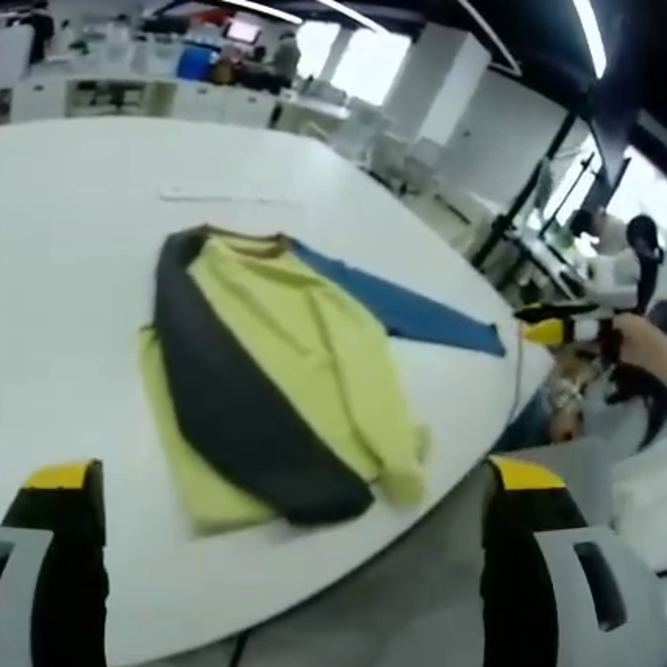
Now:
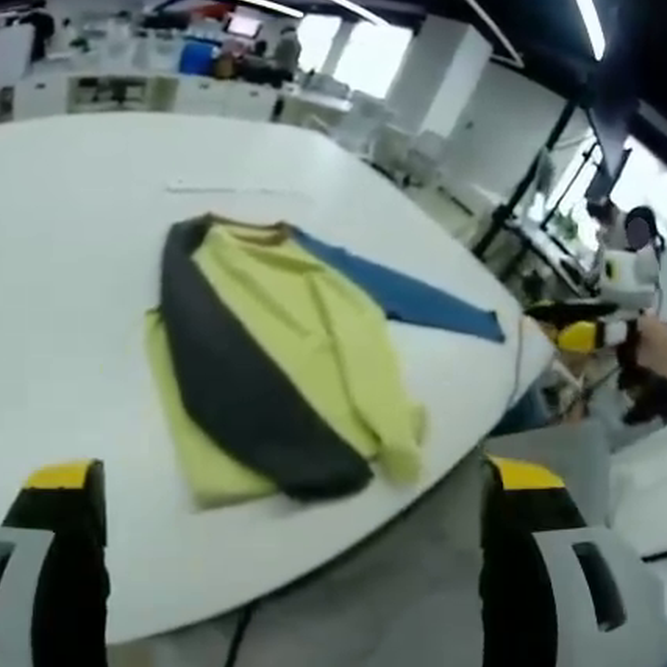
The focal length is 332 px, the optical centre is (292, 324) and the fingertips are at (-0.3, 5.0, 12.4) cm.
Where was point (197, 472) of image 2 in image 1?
[195, 498]
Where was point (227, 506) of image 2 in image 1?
[226, 533]
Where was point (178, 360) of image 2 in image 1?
[174, 380]
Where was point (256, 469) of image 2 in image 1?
[256, 494]
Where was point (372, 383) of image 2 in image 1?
[373, 402]
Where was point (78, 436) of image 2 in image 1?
[75, 441]
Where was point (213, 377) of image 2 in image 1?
[210, 398]
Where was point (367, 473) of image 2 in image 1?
[368, 496]
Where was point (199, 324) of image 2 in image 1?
[195, 341]
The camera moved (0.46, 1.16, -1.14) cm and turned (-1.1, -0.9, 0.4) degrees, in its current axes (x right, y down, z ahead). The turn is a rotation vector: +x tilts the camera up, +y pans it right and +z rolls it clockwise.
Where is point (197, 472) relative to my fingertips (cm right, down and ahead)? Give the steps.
Same point in image 1: (195, 498)
Lens distortion: too large to triangulate
Depth ≈ 23.0 cm
Right of the camera ≈ -7.3 cm
Down from the camera ≈ 11.4 cm
Offset = (right, down, depth) − fingertips = (-7.3, 11.4, 23.0) − (-0.3, 5.0, 12.4) = (-7.0, 6.4, 10.6) cm
Would closing now pinch that exact spot? no
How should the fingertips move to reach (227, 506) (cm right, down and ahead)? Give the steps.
Same point in image 1: (226, 533)
Lens distortion: too large to triangulate
Depth ≈ 22.4 cm
Right of the camera ≈ -5.0 cm
Down from the camera ≈ 14.0 cm
Offset = (right, down, depth) − fingertips = (-5.0, 14.0, 22.4) − (-0.3, 5.0, 12.4) = (-4.7, 9.0, 10.0) cm
Would closing now pinch that exact spot? no
